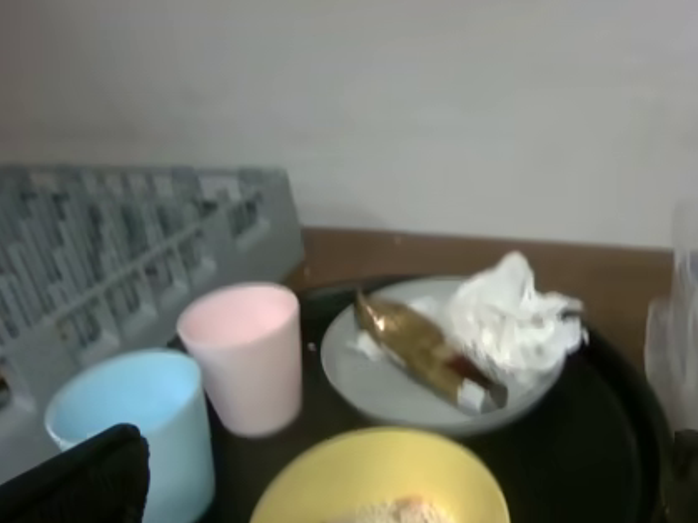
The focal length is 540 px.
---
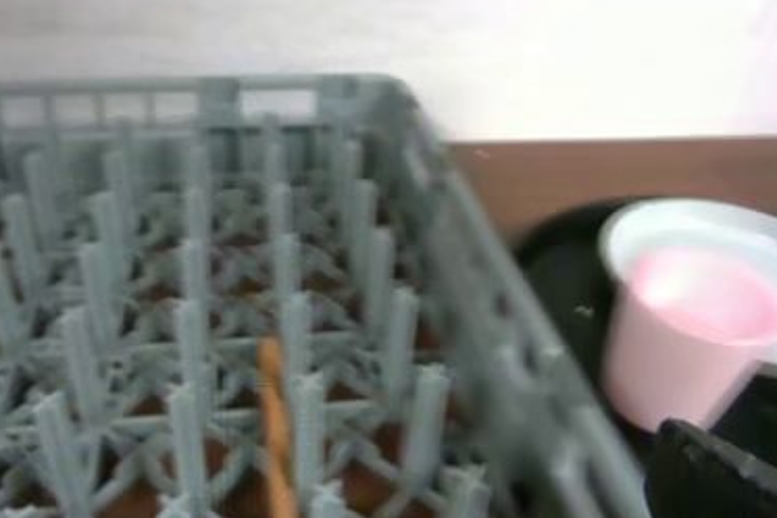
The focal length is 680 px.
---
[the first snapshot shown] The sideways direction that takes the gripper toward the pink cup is left.
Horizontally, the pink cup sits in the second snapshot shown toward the right.
